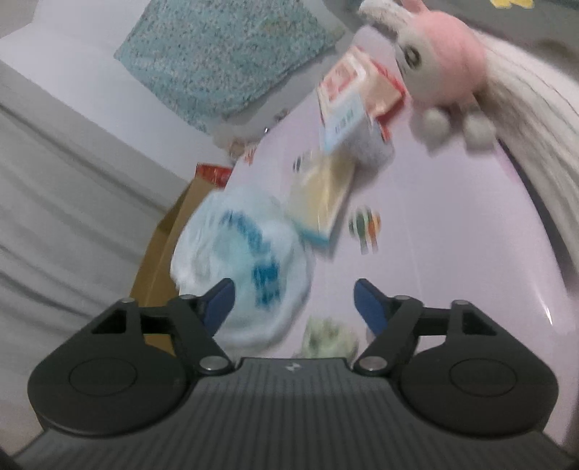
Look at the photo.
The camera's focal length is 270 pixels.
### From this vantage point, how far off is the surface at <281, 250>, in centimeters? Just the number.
27.8

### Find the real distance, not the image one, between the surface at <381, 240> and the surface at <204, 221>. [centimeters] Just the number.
22.1

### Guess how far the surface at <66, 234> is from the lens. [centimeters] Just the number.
117.4

